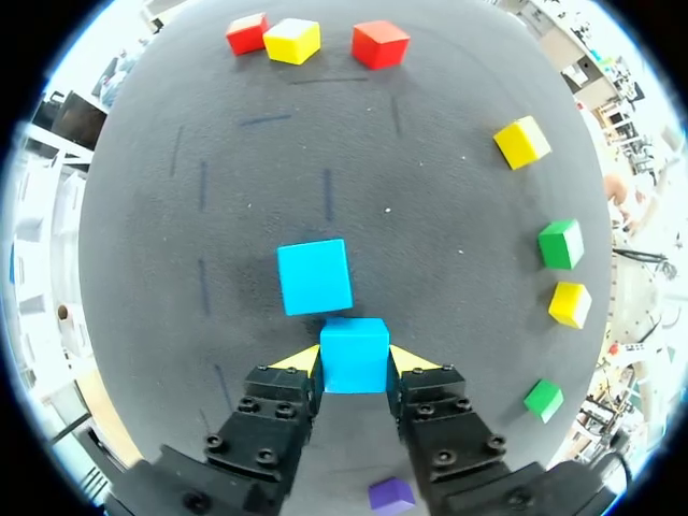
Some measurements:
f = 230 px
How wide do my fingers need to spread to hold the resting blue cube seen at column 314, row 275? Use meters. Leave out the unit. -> 0.031
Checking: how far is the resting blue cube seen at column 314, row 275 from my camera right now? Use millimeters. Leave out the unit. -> 95
